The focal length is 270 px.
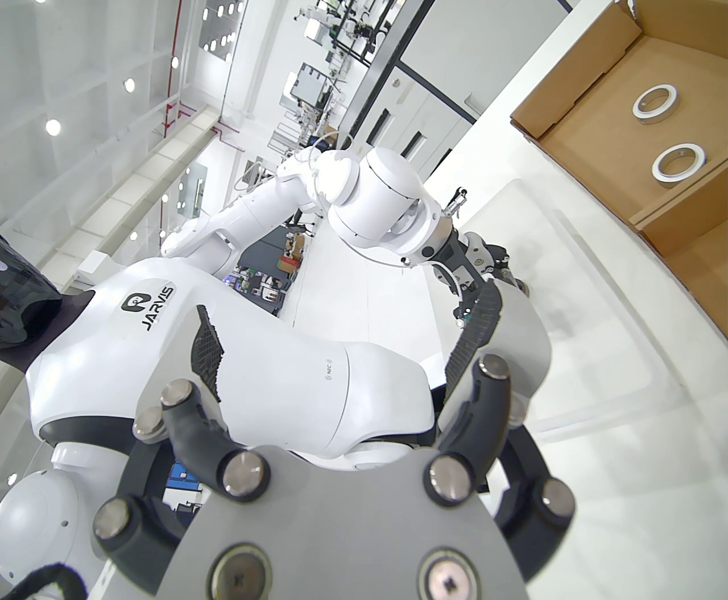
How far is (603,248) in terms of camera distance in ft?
1.046

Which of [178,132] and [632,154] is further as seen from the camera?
[178,132]

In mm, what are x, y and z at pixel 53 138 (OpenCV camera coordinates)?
(-3941, -2005, 3324)

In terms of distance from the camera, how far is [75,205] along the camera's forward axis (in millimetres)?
4048

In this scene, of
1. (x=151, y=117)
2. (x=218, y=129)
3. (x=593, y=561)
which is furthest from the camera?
(x=218, y=129)

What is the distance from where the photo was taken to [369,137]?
875 millimetres

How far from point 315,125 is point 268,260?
228.4 centimetres

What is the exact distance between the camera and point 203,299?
0.404m

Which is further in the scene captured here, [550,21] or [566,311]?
[550,21]

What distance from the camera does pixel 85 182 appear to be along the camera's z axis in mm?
4062

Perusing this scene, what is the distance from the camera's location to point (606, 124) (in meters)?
0.358

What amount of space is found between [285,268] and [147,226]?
9.571ft

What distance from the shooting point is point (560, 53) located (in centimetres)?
48.8

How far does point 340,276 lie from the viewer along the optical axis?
3.459 metres

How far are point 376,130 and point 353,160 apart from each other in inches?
26.66

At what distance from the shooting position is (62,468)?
0.277 m

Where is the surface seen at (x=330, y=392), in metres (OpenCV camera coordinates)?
(-0.037, 0.173, 0.456)

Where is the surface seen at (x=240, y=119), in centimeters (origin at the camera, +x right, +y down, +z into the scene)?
(-231.6, -353.7, 560.4)

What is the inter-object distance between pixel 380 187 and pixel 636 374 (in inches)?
12.67

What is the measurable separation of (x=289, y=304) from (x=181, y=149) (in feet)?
11.995

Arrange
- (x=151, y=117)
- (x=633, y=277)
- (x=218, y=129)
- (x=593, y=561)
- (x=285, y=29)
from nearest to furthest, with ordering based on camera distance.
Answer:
(x=593, y=561)
(x=633, y=277)
(x=285, y=29)
(x=151, y=117)
(x=218, y=129)

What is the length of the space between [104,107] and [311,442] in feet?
19.168

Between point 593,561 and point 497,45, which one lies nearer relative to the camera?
point 593,561
